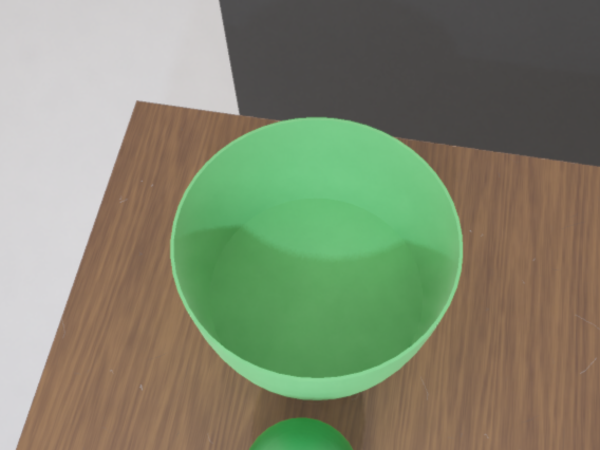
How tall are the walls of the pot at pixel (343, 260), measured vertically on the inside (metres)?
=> 0.08
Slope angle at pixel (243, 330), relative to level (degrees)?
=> 0
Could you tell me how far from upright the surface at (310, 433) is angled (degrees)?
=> 48
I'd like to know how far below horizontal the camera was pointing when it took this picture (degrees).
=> 63
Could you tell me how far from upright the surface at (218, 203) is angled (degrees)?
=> 4
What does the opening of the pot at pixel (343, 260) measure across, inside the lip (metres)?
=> 0.16
